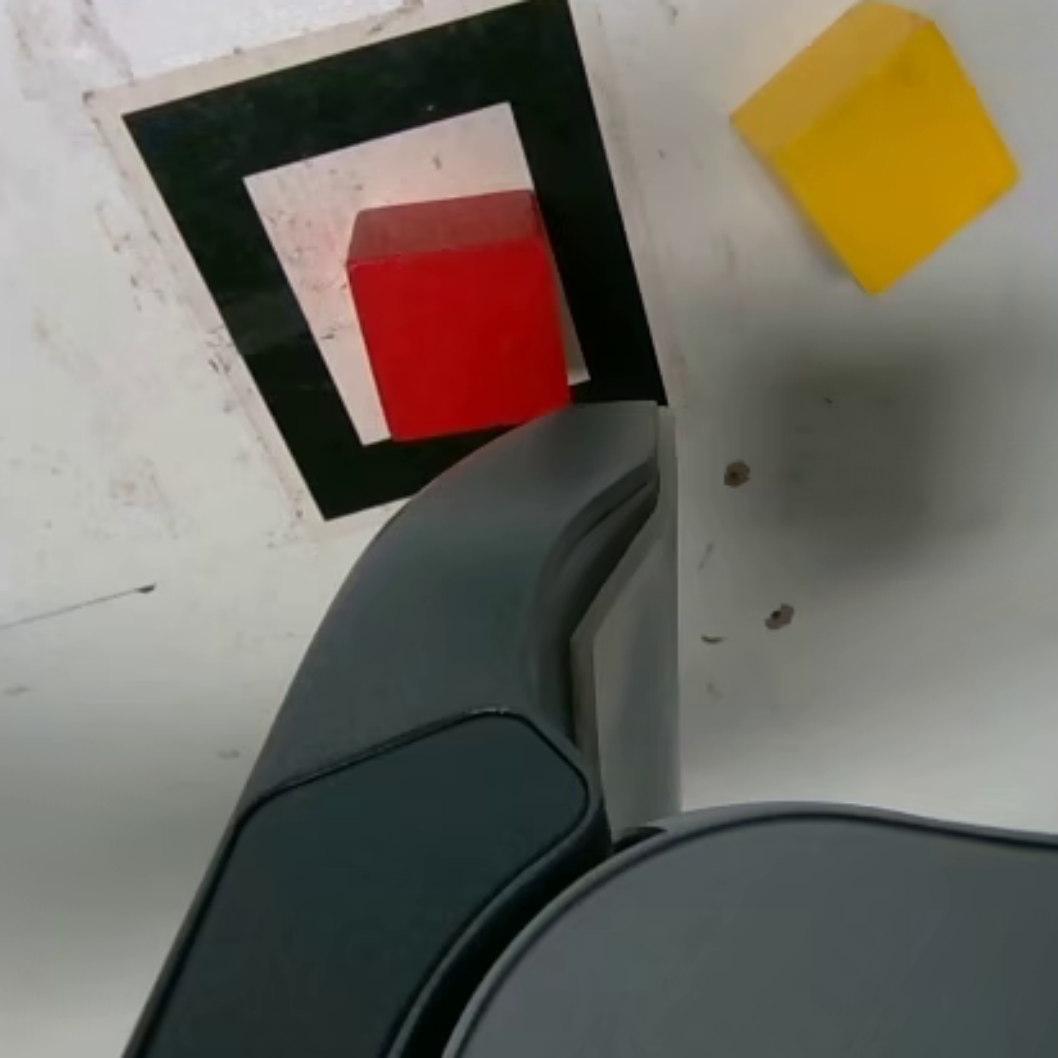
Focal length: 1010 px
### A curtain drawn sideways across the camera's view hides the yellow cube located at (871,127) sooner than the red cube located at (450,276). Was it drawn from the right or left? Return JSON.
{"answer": "right"}

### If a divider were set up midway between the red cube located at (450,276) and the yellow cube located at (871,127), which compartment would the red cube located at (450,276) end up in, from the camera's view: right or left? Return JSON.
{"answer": "left"}

